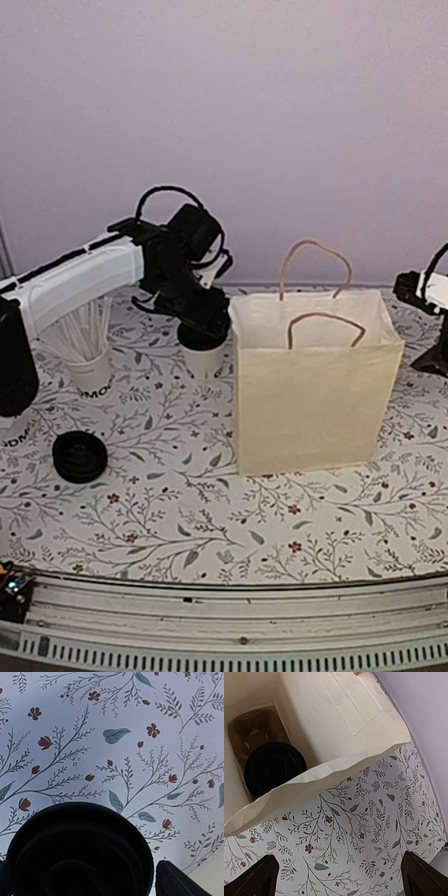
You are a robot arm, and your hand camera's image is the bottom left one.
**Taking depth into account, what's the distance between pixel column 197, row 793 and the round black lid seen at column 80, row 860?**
18.5 cm

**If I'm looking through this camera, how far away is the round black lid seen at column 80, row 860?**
9.4 cm

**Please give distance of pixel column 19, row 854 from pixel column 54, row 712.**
17.4 cm

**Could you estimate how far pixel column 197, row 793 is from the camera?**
23.1 cm

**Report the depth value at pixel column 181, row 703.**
23.2 cm

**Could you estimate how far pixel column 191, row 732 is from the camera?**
23.2 cm

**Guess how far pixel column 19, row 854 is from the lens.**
9.1 cm

